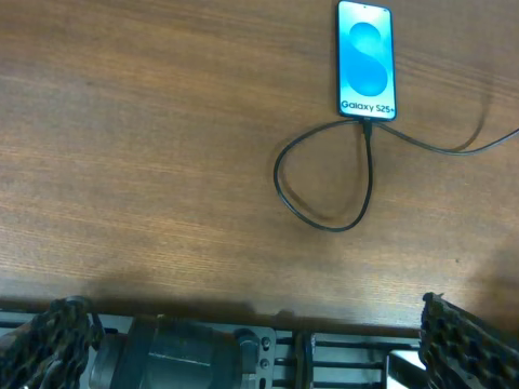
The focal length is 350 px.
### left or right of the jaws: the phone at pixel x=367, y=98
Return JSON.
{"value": "right"}

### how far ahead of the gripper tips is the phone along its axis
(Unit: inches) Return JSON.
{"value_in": 14.3}

